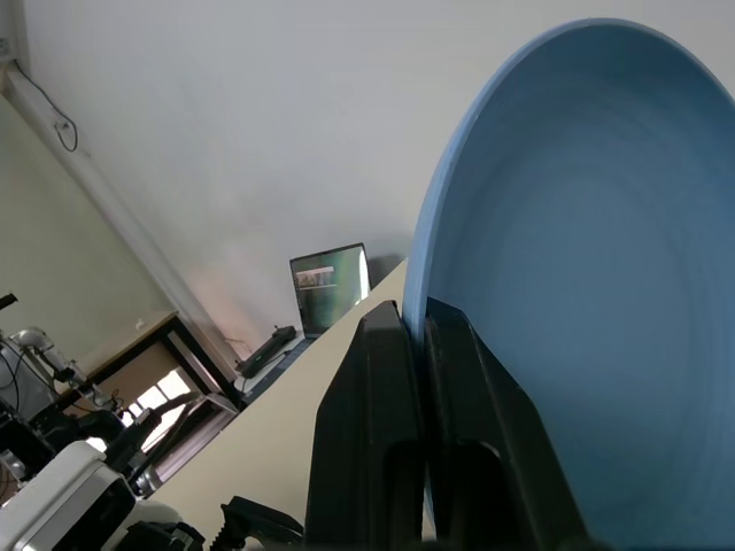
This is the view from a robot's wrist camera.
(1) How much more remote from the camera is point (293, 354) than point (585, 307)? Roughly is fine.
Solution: It's 93cm deeper.
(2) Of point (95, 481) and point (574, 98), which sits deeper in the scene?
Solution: Point (95, 481).
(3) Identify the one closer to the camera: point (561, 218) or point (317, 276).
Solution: Point (561, 218) sits closer.
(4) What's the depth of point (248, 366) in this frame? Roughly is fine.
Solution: 110cm or so.
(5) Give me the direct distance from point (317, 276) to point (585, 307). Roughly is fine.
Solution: They're about 93cm apart.
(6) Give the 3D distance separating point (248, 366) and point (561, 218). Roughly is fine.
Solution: approx 105cm
